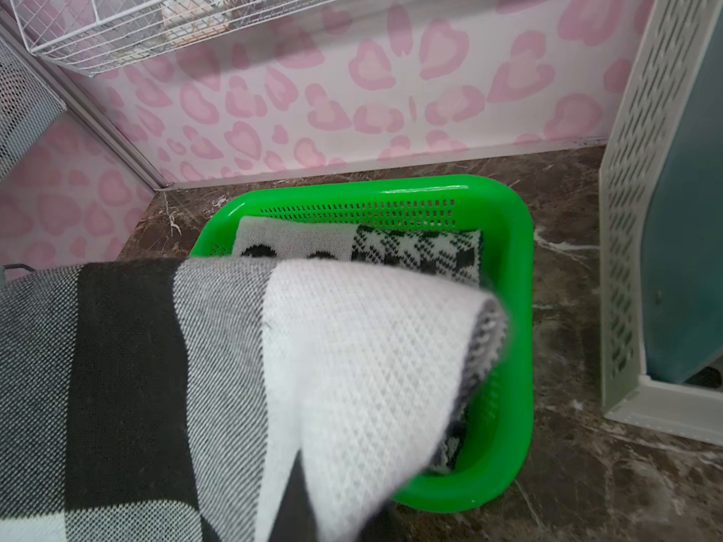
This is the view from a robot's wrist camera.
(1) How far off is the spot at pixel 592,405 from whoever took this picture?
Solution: 30.9 cm
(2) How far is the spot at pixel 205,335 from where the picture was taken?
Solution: 16.6 cm
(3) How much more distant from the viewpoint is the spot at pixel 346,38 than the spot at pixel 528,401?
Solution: 19.9 cm
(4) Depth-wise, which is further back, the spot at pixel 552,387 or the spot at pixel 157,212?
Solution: the spot at pixel 157,212
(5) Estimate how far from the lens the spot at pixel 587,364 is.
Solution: 32.6 cm
